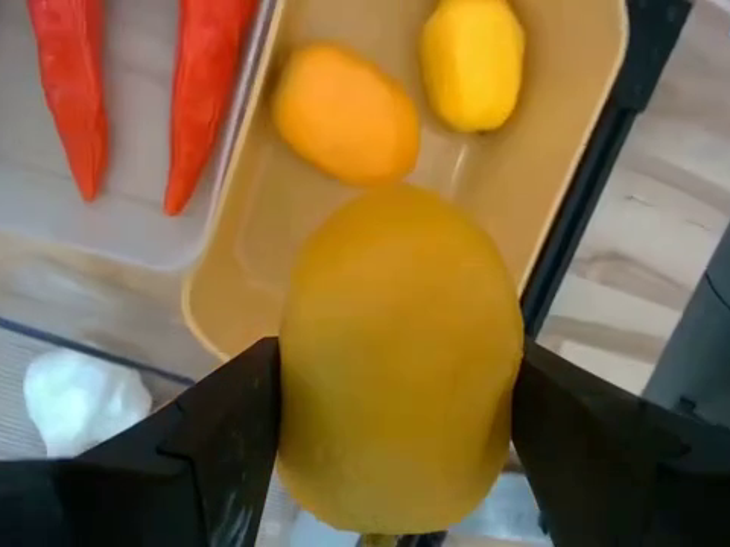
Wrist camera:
| the spot at pixel 344,183 camera range | 0.247 m |
| the spot at pixel 400,287 camera depth | 0.088 m |
| the spot at pixel 654,330 observed depth | 0.358 m |
| the spot at pixel 11,225 z-depth | 0.193 m |
| d(the spot at pixel 399,137, the spot at pixel 11,225) | 0.169 m |
